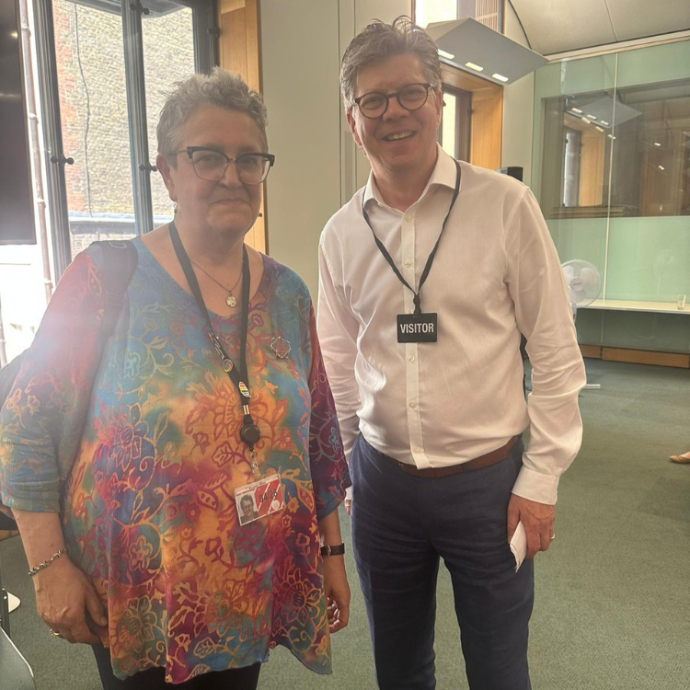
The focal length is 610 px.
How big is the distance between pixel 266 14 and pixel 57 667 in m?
3.60

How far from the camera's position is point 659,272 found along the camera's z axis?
7.12 metres

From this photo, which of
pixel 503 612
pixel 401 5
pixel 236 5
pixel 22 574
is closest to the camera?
pixel 503 612

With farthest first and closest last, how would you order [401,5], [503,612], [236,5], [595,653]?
[401,5], [236,5], [595,653], [503,612]

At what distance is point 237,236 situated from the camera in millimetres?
1050

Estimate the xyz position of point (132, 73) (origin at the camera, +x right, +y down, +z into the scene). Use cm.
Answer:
(-117, -150, 335)

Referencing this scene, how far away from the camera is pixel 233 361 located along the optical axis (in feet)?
3.34

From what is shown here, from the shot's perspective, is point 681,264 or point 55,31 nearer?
point 55,31

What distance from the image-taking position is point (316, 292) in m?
4.40

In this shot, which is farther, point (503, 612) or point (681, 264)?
point (681, 264)

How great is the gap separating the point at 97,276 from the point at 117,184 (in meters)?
2.72

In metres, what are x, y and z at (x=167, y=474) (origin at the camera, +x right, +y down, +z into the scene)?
(-0.27, 0.20, 0.93)

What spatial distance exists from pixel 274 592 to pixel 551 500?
0.60 meters

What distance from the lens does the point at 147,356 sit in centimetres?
94

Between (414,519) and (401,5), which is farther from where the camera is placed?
(401,5)

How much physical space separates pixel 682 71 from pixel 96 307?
7.77 metres

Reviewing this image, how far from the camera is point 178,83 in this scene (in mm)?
1021

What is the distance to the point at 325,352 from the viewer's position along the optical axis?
156cm

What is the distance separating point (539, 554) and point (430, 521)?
5.80 ft

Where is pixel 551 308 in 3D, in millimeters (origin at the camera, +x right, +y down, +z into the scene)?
(423, -74, 1245)

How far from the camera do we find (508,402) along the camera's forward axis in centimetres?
131

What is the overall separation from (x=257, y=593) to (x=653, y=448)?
3.97 m

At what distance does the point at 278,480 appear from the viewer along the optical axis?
1.02 meters
